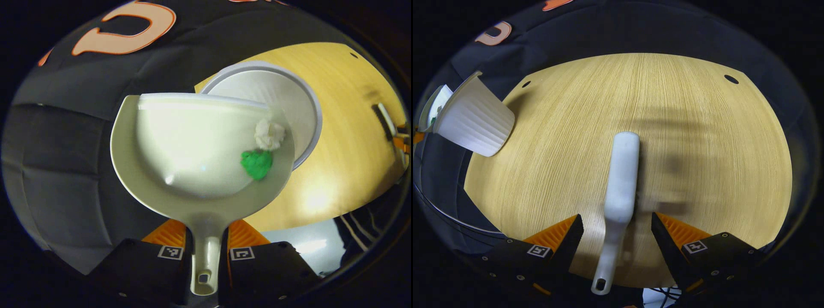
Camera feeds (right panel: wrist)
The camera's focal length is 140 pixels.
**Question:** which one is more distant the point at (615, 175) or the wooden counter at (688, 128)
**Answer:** The wooden counter at (688, 128)

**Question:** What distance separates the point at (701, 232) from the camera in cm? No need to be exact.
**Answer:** 8 cm

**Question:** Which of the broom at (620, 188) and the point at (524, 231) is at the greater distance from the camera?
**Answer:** The point at (524, 231)

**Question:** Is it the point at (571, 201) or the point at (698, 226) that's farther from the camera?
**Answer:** The point at (571, 201)

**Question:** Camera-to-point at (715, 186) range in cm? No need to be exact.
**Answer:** 16 cm

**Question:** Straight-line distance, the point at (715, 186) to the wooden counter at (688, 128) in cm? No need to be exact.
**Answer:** 12 cm

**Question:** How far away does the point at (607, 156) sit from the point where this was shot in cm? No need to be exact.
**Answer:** 21 cm

